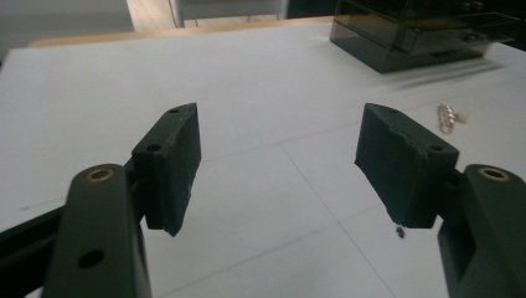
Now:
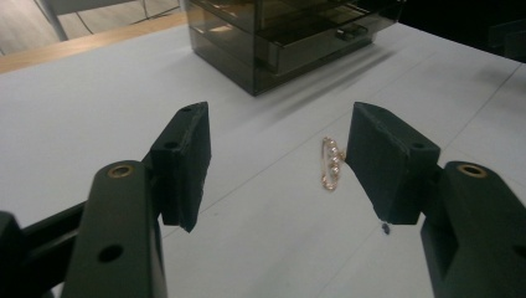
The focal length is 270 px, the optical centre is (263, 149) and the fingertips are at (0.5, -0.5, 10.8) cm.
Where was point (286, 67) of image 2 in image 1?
[418, 49]
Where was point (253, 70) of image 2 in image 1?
[389, 51]
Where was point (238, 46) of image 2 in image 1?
[380, 33]
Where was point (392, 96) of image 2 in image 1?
[501, 93]
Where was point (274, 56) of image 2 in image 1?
[411, 40]
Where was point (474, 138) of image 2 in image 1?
out of view
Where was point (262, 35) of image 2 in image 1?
[405, 25]
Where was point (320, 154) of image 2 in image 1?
[436, 113]
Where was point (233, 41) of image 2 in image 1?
[376, 30]
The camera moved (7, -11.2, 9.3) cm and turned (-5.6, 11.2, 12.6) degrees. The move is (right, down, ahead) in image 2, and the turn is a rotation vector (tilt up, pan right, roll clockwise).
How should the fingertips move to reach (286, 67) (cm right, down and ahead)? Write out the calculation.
In image 1: (418, 49)
Lens distortion: small
Without the rotation = (418, 49) rotated by (5.6, -11.2, -12.6) degrees = (333, 2)
Shift in y = 2 - 67 = -65 px
Pixels from centre = 2 - 149 = -147 px
Depth = (focal length × move down - pixels from centre × move ahead) / shift = (270 × (-11.2) - (-147) × 9.3) / (-65) = (-3024 - (-1367.1)) / (-65) = -1656.9 / (-65) = 25.5 cm
Right of the camera = (x - centre x) × depth / focal length = (286 - 263) × 25.5 / 270 = 2.2 cm
Down from the camera = (y - centre y) × depth / focal length = (67 - 149) × 25.5 / 270 = -7.7 cm
Offset = (right, down, depth) - fingertips = (2.2, -7.7, 25.5) - (0.5, -0.5, 10.8) = (1.7, -7.2, 14.7) cm
Between the fingers? no
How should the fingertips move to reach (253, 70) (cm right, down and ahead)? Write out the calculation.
In image 1: (389, 51)
Lens distortion: small
Without the rotation = (389, 51) rotated by (5.6, -11.2, -12.6) degrees = (308, 8)
Shift in y = 8 - 70 = -62 px
Pixels from centre = 8 - 149 = -141 px
Depth = (focal length × move down - pixels from centre × move ahead) / shift = (270 × (-11.2) - (-141) × 9.3) / (-62) = (-3024 - (-1311.3)) / (-62) = -1712.7 / (-62) = 27.6 cm
Right of the camera = (x - centre x) × depth / focal length = (253 - 263) × 27.6 / 270 = -1.0 cm
Down from the camera = (y - centre y) × depth / focal length = (70 - 149) × 27.6 / 270 = -8.1 cm
Offset = (right, down, depth) - fingertips = (-1.0, -8.1, 27.6) - (0.5, -0.5, 10.8) = (-1.5, -7.6, 16.8) cm
Between the fingers? no
